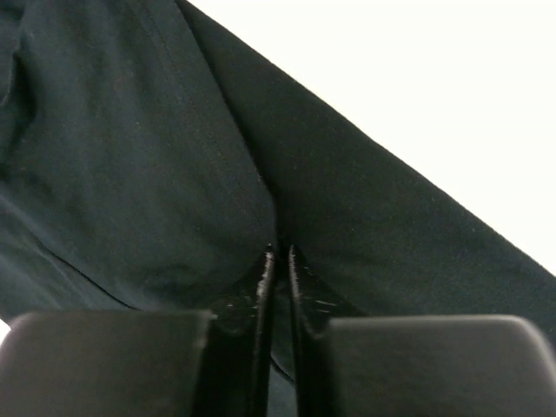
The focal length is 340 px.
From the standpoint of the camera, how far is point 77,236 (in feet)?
0.58

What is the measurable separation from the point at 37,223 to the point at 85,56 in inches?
3.61

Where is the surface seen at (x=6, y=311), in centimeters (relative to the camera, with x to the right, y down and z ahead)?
(-17.4, 6.4, 21.3)

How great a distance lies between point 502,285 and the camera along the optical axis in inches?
5.18

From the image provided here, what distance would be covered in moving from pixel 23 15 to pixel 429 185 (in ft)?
0.65

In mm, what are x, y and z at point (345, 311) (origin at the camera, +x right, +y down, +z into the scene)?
(15, 24, 80)

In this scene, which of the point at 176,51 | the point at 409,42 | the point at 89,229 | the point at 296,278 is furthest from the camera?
the point at 89,229

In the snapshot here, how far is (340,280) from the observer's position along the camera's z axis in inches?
5.86

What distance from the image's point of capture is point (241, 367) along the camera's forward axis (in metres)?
0.05

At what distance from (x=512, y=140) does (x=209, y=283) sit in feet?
0.46

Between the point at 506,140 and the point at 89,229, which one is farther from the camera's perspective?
the point at 89,229

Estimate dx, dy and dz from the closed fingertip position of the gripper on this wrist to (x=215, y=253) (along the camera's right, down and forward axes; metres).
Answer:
(-0.030, 0.002, 0.011)

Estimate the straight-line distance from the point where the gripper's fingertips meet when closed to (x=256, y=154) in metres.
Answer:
0.04

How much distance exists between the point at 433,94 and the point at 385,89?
1.8 cm

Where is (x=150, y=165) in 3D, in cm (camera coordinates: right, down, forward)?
(-6.1, -2.1, 15.8)

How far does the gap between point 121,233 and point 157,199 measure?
0.03 metres

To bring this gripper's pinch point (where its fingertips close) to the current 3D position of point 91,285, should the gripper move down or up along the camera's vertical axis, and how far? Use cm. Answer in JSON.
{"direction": "down", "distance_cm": 2.2}

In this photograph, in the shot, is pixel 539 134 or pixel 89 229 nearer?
pixel 539 134

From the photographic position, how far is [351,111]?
0.450ft

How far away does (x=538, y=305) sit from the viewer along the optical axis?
129 millimetres

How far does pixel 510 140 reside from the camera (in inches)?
4.81

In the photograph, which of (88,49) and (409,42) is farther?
(88,49)

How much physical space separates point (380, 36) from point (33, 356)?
0.14 metres

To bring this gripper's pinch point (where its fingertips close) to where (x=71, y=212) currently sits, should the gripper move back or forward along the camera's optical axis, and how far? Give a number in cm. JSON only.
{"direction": "forward", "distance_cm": 2.8}

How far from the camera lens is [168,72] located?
147 mm

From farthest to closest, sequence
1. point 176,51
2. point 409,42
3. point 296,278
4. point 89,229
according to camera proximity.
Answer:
point 89,229 → point 176,51 → point 409,42 → point 296,278

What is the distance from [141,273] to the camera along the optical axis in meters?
0.17
